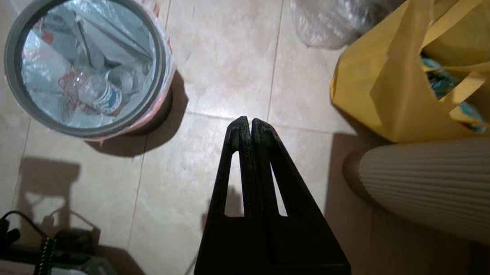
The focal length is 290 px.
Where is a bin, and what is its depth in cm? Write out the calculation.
Position in the image: (10, 77)
Opposite edges: (13, 23), (164, 99)
Size in the image = √((164 - 13)² + (99 - 23)²) = 169 px
True size ≈ 27.9 cm
Depth = focal length · true size / size in the image = 290 · 27.9 / 169 = 47.9 cm
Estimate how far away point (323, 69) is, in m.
0.774
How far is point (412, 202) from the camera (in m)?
0.503
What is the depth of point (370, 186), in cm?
63.1
